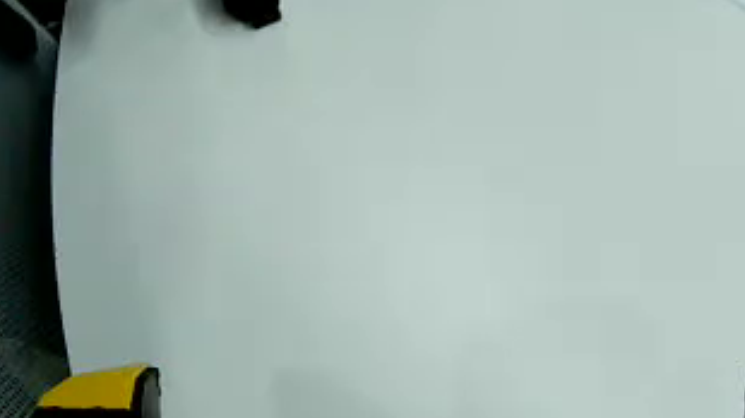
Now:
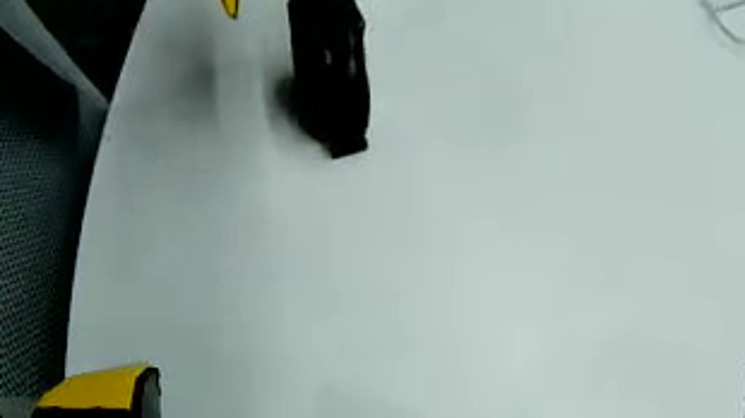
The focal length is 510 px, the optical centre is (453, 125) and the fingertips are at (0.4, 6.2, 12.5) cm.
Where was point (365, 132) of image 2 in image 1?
[278, 6]
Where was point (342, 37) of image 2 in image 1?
out of view
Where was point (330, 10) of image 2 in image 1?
out of view
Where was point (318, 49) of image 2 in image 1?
out of view
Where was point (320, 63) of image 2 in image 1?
out of view
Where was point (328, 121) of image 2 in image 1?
[248, 6]
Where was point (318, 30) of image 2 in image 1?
out of view
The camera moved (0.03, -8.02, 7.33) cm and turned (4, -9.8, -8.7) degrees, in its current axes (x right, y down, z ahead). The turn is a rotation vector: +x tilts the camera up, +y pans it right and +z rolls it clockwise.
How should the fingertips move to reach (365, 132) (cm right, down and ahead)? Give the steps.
Same point in image 1: (278, 6)
Lens distortion: too large to triangulate
Depth ≈ 31.2 cm
Right of the camera = (x - centre x) × depth / focal length = (365 - 453) × 31.2 / 510 = -5.4 cm
Down from the camera = (y - centre y) × depth / focal length = (132 - 125) × 31.2 / 510 = 0.4 cm
Offset = (right, down, depth) - fingertips = (-5.4, 0.4, 31.2) - (0.4, 6.2, 12.5) = (-5.8, -5.8, 18.7) cm
Between the fingers? no
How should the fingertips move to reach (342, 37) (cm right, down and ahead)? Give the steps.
Same point in image 1: out of view, so can't triangulate
Depth ≈ 29.9 cm
Right of the camera ≈ -6.7 cm
Down from the camera ≈ -5.3 cm
Offset = (right, down, depth) - fingertips = (-6.7, -5.3, 29.9) - (0.4, 6.2, 12.5) = (-7.1, -11.5, 17.4) cm
Between the fingers? no
